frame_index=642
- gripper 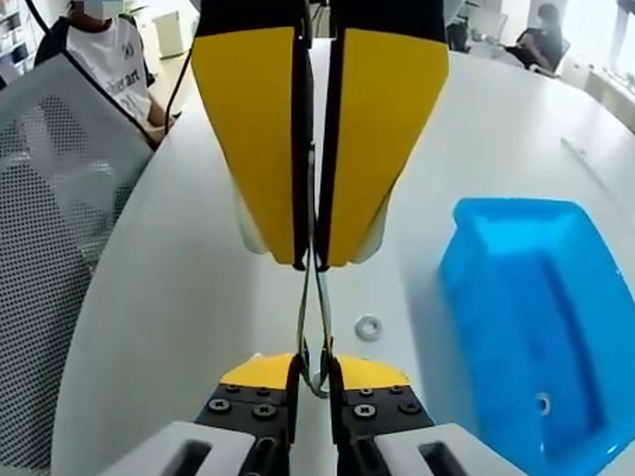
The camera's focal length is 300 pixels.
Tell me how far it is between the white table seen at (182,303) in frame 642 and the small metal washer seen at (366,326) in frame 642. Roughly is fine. 11 cm
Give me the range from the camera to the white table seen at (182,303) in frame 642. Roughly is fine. 17 cm
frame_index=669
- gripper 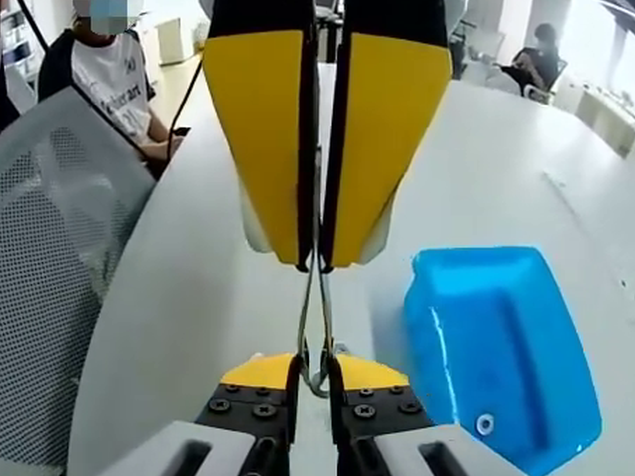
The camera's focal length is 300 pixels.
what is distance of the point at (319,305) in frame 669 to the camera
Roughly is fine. 22 cm
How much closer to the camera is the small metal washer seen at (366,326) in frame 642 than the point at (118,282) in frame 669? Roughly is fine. 6 cm
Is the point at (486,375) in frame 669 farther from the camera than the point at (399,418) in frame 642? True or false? true
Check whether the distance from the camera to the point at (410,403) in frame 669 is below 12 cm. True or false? true
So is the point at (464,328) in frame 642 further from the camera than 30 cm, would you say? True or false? false
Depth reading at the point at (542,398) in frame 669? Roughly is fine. 15 cm
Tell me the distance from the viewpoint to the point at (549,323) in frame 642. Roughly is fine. 15 cm
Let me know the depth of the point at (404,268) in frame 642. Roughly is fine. 19 cm
